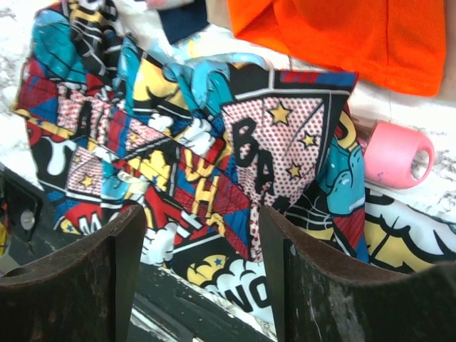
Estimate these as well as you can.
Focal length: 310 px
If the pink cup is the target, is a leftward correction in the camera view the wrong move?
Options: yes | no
yes
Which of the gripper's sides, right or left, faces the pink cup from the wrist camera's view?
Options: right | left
right
